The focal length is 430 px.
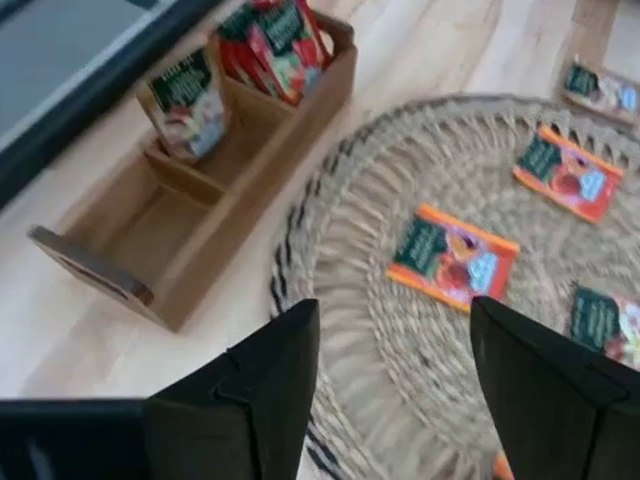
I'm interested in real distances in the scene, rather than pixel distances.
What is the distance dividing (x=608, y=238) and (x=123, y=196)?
0.338 metres

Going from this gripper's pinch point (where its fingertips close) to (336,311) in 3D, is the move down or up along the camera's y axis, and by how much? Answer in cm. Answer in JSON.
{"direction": "down", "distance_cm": 2.6}

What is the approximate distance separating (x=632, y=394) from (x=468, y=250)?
24.2 cm

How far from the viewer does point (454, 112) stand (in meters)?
0.355

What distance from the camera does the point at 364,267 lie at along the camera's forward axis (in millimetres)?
290

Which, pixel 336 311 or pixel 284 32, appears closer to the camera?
pixel 336 311

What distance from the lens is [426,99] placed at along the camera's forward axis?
36.5 centimetres

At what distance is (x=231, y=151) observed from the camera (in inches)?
12.87

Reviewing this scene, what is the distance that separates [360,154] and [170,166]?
13.8cm

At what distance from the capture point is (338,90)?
333mm

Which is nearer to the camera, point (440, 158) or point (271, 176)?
point (271, 176)

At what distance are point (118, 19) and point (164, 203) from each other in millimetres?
1601

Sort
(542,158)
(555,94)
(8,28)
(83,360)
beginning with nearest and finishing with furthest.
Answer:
(83,360), (542,158), (555,94), (8,28)

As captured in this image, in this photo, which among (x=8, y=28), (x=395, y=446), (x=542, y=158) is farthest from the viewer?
(x=8, y=28)

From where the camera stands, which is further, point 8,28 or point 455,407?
point 8,28

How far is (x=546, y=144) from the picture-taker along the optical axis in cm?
33.5

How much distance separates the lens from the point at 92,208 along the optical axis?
261 millimetres

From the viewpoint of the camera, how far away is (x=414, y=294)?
28.0 cm

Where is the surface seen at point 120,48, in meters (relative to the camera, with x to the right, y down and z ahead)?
(-0.161, -0.156, 0.366)

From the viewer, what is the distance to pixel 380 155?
33.4cm

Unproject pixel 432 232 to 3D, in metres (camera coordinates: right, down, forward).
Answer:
(0.080, -0.005, 0.298)

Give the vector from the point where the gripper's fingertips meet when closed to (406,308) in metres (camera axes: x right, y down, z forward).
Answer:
(0.036, 0.025, 0.169)

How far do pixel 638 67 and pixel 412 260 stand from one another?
1.065 feet

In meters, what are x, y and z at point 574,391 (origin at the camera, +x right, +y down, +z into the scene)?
(0.038, 0.022, 0.060)

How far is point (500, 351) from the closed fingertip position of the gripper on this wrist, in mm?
29

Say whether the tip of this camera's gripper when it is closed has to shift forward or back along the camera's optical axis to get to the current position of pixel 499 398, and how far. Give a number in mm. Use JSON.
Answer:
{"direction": "back", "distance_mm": 22}

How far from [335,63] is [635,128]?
0.271 meters
